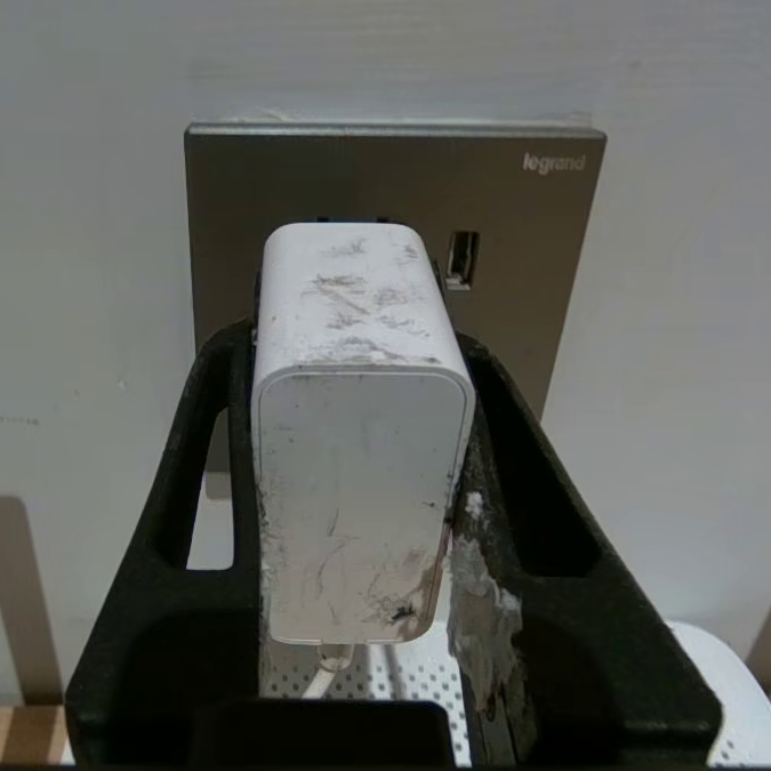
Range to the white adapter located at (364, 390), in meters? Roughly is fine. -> The camera is 0.10 m from the white adapter located at (364, 390).
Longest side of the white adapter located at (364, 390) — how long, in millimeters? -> About 70 mm, I think.
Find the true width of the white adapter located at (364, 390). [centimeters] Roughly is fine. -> About 3 cm.
